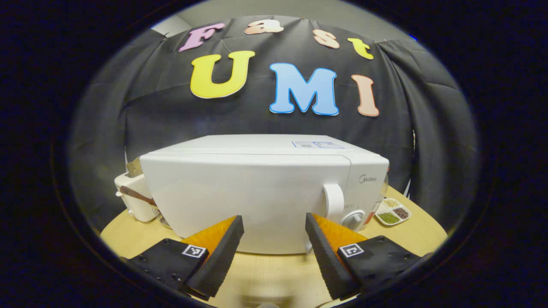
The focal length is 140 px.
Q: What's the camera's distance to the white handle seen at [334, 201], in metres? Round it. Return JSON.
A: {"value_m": 0.14}
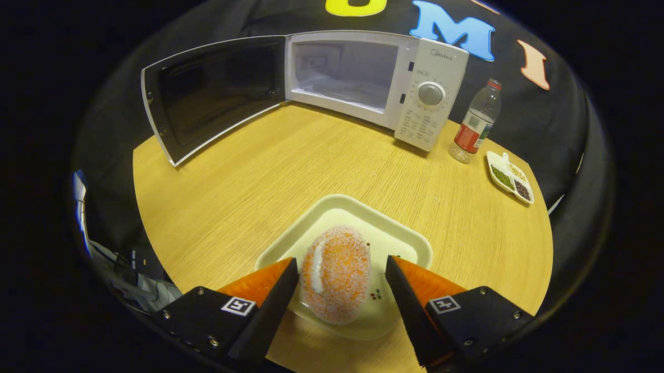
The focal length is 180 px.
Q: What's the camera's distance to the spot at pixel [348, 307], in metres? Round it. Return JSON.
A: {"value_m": 0.11}
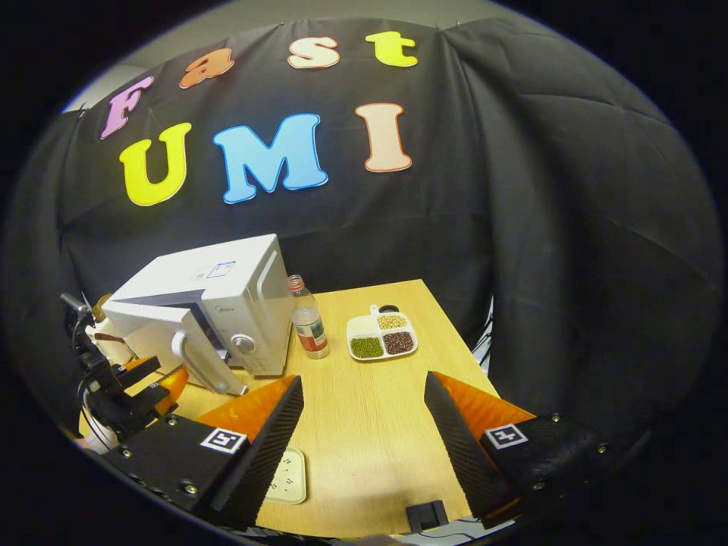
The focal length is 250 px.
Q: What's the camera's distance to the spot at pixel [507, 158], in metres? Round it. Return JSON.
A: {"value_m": 0.59}
